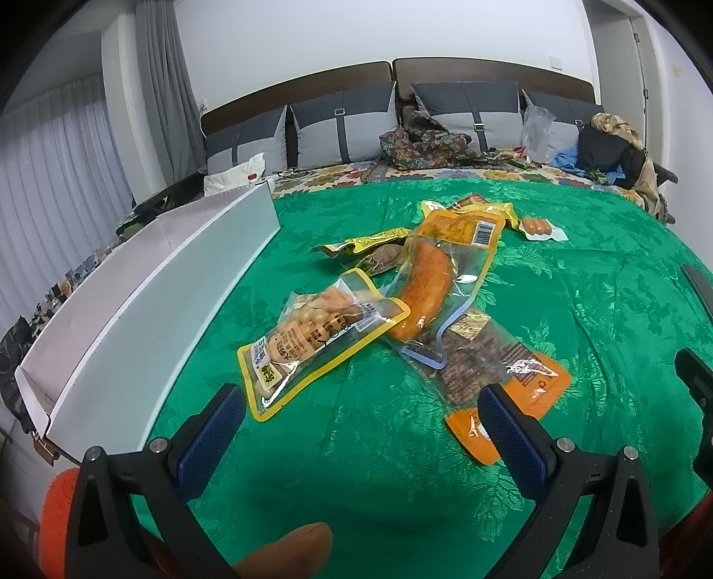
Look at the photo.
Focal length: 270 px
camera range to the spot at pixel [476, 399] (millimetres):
179
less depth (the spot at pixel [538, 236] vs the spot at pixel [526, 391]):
spot at pixel [526, 391]
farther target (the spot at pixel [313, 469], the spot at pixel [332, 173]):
spot at pixel [332, 173]
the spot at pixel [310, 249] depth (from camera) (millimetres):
415
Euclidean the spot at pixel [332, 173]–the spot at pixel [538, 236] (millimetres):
995
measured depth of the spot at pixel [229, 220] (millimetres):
343
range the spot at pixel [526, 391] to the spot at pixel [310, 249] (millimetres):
351
